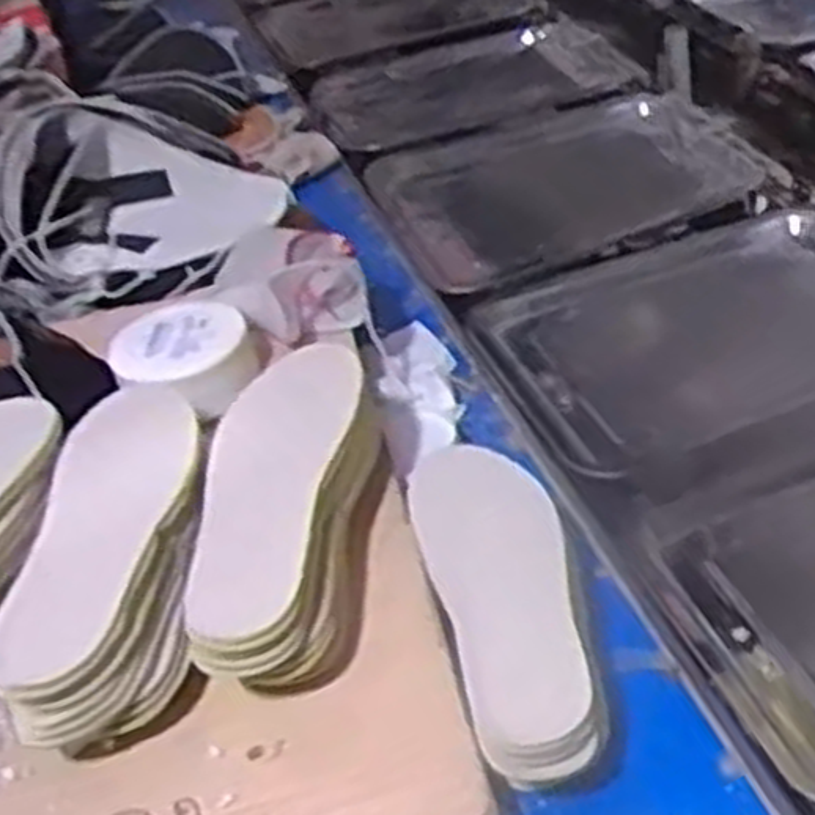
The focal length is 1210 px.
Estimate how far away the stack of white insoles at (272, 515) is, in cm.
76.6
